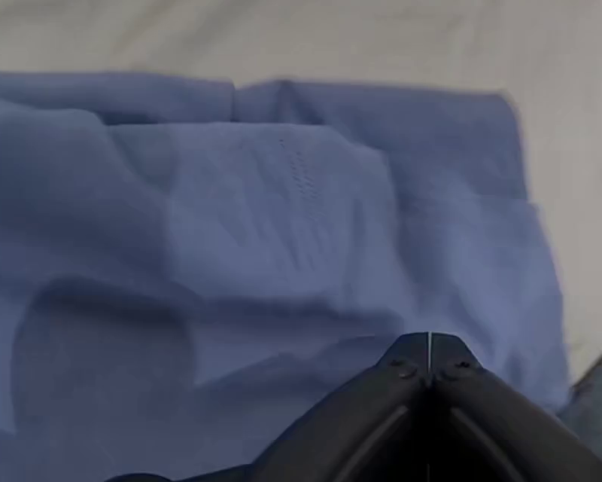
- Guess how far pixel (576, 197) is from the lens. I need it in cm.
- 27.8 cm from the camera.
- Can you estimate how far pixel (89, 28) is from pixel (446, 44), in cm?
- I get 18.0 cm.
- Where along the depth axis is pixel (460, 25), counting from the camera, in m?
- About 0.217 m from the camera.
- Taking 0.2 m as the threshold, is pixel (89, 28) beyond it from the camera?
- no
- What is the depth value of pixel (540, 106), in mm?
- 260 mm, roughly.
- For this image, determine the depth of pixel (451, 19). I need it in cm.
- Looks like 21.2 cm.
